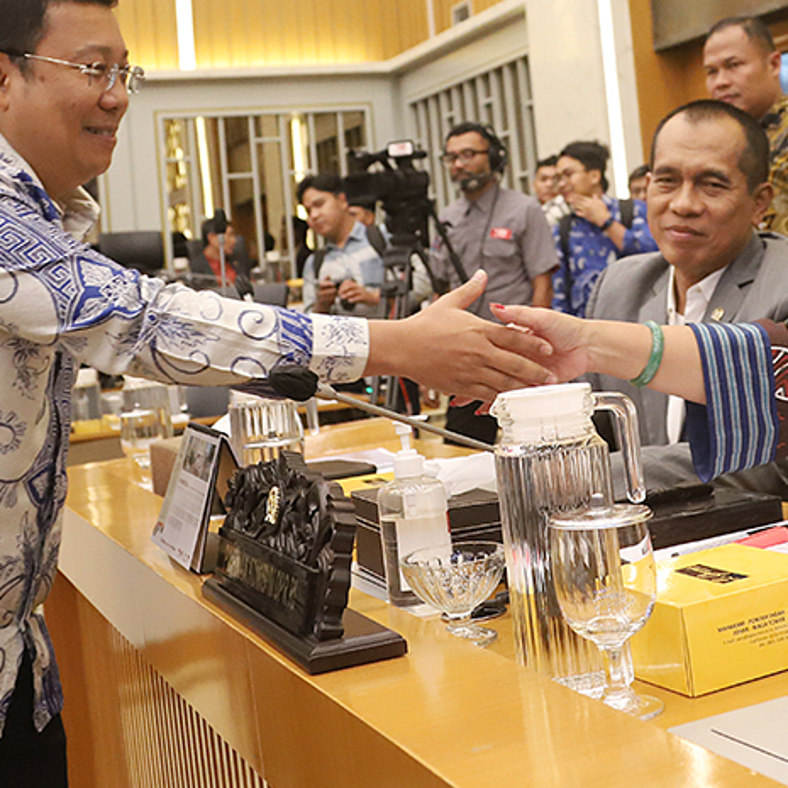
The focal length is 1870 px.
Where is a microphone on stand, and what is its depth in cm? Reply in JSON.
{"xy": [314, 387], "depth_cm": 196.1}
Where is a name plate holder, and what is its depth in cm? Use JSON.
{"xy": [295, 566], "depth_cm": 176.3}
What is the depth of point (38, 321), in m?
1.991
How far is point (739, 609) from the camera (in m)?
1.621
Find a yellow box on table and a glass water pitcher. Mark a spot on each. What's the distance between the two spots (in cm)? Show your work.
Yellow box on table: pixel (741, 619), depth ≈ 162.2 cm
Glass water pitcher: pixel (541, 492), depth ≈ 164.7 cm
Offset in the image plane ≈ 20.4 cm
Depth offset = 164.7 − 162.2 = 2.5 cm
Distance = √(offset in the image plane² + depth offset²) = √(20.4² + 2.5²) = 20.6 cm
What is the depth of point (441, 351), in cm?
224.3
